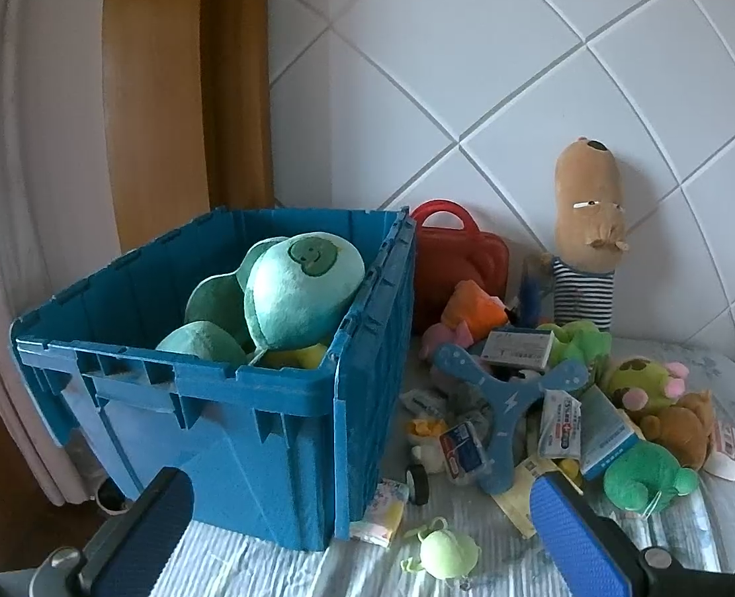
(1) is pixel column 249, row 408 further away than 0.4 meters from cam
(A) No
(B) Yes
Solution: (A) No
